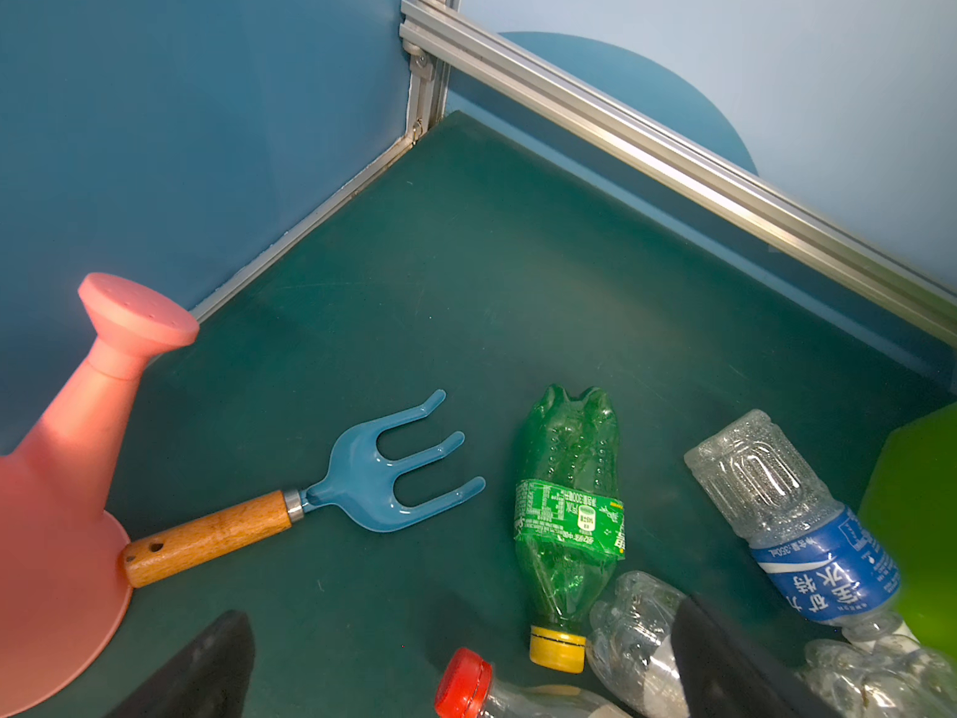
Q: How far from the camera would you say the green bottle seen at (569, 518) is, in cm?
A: Roughly 24.8 cm from the viewpoint.
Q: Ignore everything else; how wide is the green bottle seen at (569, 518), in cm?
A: I'd estimate 6.6 cm.
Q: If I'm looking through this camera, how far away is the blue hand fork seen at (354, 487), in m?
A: That's 0.260 m.
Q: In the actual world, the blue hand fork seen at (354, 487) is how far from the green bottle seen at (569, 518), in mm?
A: Somewhere around 132 mm.
